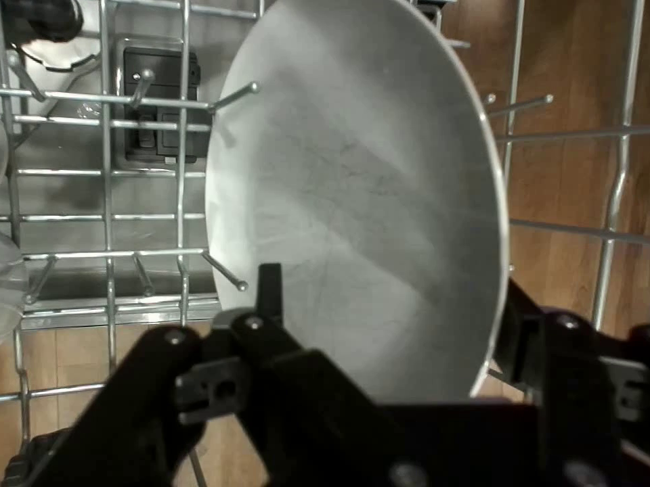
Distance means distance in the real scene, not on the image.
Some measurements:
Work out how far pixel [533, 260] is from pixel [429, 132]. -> 112.7 cm
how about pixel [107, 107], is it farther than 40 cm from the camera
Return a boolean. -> false
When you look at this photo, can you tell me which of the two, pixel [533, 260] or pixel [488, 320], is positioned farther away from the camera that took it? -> pixel [533, 260]
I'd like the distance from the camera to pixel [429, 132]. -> 17.8 cm
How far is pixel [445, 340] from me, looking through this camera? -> 18.0 cm
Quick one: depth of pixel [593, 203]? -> 124.2 cm
